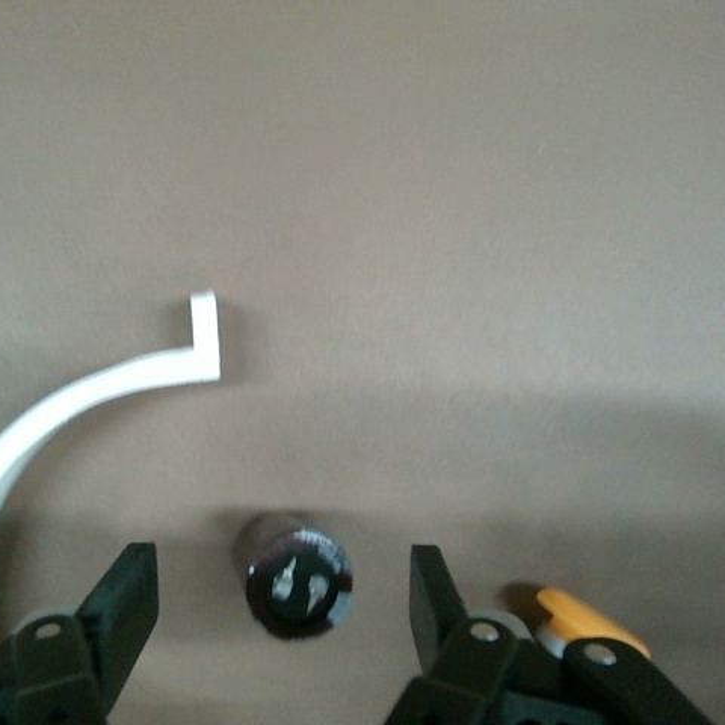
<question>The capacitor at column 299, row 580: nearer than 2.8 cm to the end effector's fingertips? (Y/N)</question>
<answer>Y</answer>
